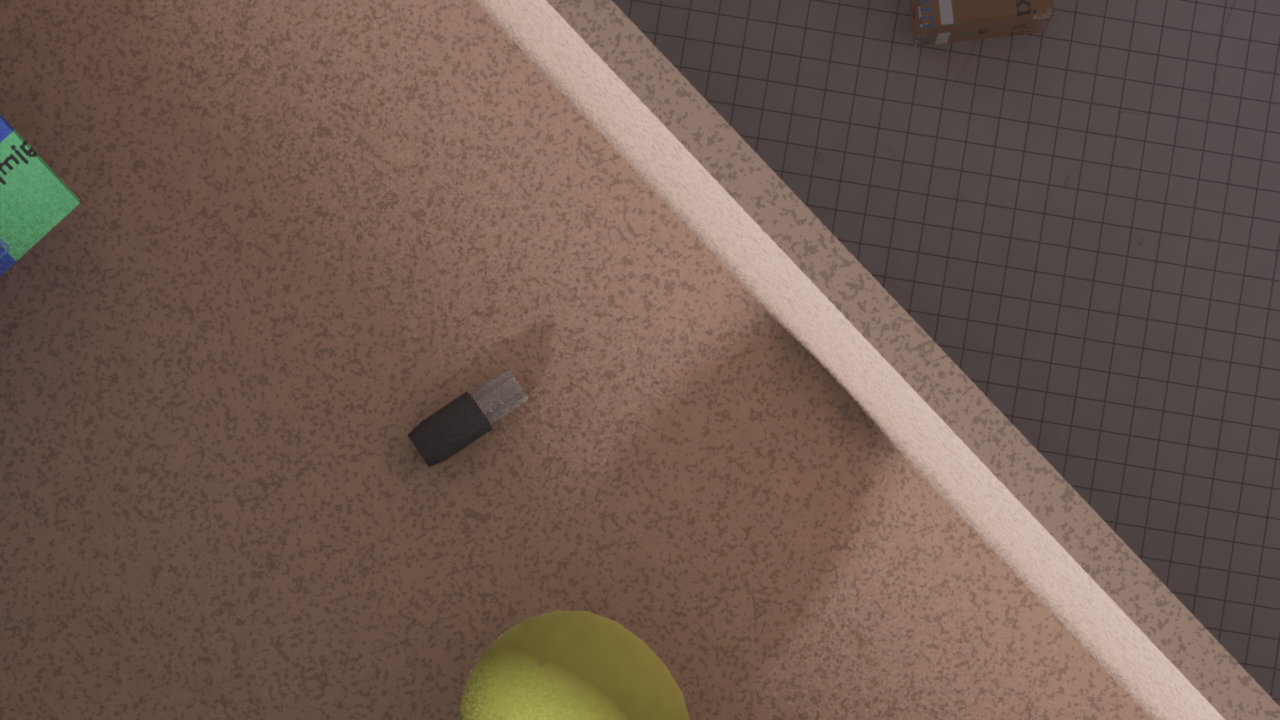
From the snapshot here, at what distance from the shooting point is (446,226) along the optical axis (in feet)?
4.992

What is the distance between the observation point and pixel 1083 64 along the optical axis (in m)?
1.529

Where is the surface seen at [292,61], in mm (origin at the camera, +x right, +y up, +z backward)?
(-112, 96, -1527)

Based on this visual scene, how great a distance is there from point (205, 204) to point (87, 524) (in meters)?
0.110

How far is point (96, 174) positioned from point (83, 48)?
0.041 meters

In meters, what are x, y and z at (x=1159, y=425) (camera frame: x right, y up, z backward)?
(0.167, -0.021, -1.517)

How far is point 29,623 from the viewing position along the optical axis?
151.0 centimetres

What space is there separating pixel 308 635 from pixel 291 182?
0.146 meters

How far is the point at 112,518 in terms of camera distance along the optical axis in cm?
151.3

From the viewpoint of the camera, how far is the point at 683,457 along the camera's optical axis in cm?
151.4

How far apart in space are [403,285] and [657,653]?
0.144 meters

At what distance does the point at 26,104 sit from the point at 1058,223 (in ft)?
1.099

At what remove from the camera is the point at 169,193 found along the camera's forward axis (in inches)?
59.97

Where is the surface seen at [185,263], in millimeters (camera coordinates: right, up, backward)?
(-146, 31, -1521)

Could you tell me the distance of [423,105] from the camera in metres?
1.526

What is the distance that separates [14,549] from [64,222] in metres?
0.106

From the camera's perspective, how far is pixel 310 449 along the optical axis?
151.5 cm

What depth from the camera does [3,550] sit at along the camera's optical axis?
1512mm
